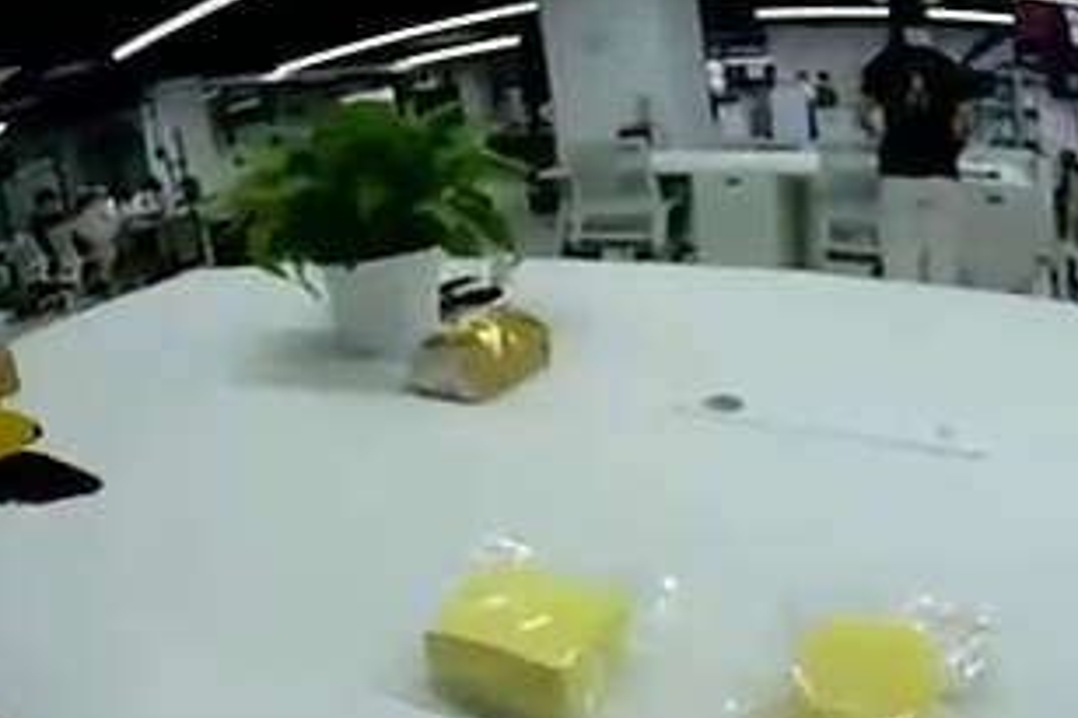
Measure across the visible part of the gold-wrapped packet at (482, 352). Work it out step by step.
Real span ≈ 16.1 cm
Endpoints: (411, 388), (543, 322)
Span in pixels = √((543 − 411)² + (388 − 322)²) = 148 px
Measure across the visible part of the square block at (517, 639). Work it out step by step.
Real span ≈ 9.6 cm
Endpoints: (439, 608), (611, 677)
Span in pixels = √((611 − 439)² + (677 − 608)²) = 185 px
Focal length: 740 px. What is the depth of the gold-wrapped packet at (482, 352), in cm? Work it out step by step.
Distance from the camera = focal length × real span / span in pixels = 740 × 16.1 / 148 = 80.5 cm
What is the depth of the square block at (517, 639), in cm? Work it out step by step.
Distance from the camera = focal length × real span / span in pixels = 740 × 9.6 / 185 = 38.4 cm
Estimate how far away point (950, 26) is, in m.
4.006
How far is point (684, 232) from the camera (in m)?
3.256
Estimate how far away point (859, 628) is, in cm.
31.1
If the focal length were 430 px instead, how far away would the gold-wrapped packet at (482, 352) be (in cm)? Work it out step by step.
Distance from the camera = focal length × real span / span in pixels = 430 × 16.1 / 148 = 46.8 cm
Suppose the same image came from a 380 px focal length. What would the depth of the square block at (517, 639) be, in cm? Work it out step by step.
Distance from the camera = focal length × real span / span in pixels = 380 × 9.6 / 185 = 19.7 cm
